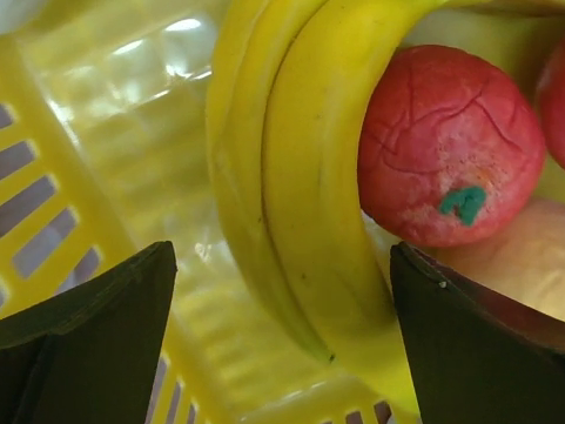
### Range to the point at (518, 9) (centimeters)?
13.8 cm.

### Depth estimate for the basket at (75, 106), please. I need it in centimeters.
I'd estimate 17.3 cm.

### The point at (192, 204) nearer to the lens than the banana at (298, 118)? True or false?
false

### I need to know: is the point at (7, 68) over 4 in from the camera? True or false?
true

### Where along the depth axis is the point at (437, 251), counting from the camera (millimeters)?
Depth: 159 mm.

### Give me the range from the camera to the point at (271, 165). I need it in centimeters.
12.0 cm, roughly.

